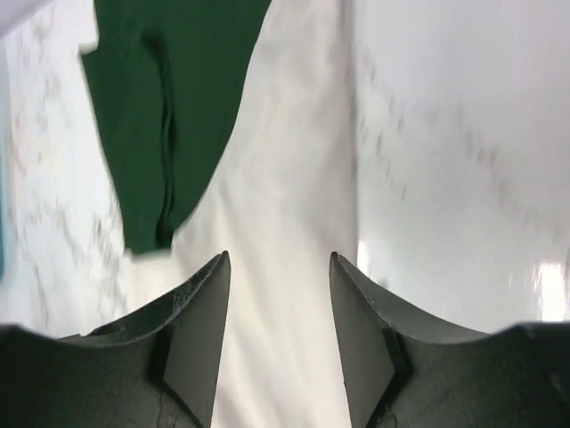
Prompt: In three-dimensional space, how far apart are point (293, 370) and point (384, 257)?
Response: Around 108 mm.

Prompt: How far does point (293, 370) lie from the point of view of this shot?
Response: Around 250 mm.

Prompt: Let me know how far beyond point (384, 257) point (12, 249) sits along the viewing direction.
Response: Around 258 mm.

Prompt: does the camera sit more than 120 mm from point (313, 320)
Response: Yes.

Prompt: Measure the straight-line distance from point (406, 280) to point (331, 194).
Response: Around 71 mm.

Prompt: Distance of point (187, 196) from the lens?
Response: Around 283 mm.

Prompt: What's the length of the vector from point (187, 196) to point (313, 320)?
Response: Around 138 mm.

